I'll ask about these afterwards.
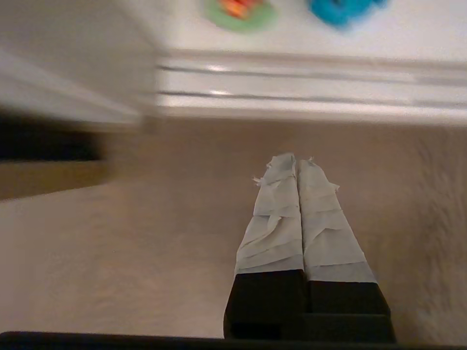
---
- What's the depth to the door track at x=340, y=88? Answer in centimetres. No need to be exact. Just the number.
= 54
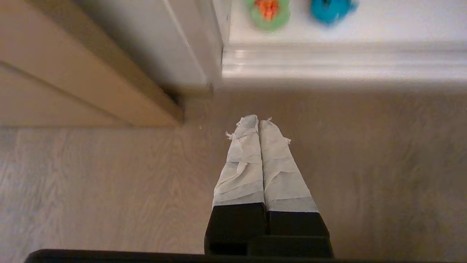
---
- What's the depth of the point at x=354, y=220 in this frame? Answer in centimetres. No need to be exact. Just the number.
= 62
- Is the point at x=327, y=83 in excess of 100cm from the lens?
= No.
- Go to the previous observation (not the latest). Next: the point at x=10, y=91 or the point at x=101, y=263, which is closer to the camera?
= point at x=10, y=91
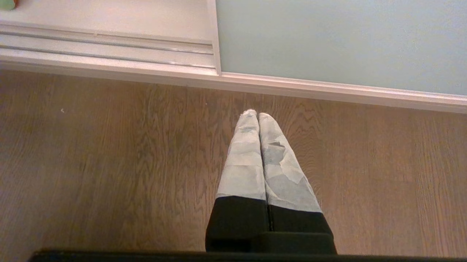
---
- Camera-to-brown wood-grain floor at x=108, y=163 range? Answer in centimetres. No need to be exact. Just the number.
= 64
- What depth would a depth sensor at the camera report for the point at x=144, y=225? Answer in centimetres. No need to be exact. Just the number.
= 61
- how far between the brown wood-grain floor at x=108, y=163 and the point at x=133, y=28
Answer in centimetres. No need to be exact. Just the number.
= 38
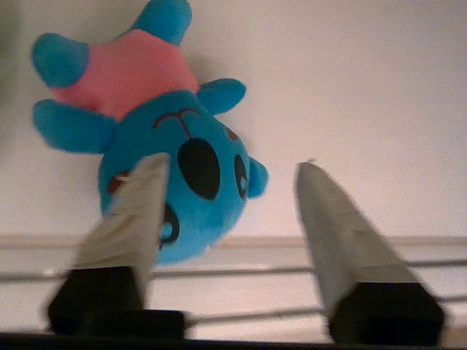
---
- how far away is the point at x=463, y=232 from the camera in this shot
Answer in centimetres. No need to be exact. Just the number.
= 41
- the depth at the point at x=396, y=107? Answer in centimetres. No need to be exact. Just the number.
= 39
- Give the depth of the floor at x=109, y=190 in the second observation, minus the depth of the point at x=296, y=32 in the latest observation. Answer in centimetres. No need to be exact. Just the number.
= 36
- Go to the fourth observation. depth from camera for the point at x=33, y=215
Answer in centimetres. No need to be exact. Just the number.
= 23
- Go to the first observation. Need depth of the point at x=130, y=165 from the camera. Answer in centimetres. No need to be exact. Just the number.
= 62
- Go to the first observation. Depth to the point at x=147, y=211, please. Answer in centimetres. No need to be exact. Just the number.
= 62
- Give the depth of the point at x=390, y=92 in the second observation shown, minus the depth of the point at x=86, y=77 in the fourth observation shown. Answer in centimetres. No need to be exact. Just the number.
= 50
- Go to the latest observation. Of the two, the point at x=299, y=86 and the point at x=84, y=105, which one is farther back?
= point at x=299, y=86
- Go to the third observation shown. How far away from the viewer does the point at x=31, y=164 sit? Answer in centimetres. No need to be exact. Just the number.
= 63
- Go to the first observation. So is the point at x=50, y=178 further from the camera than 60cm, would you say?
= No.
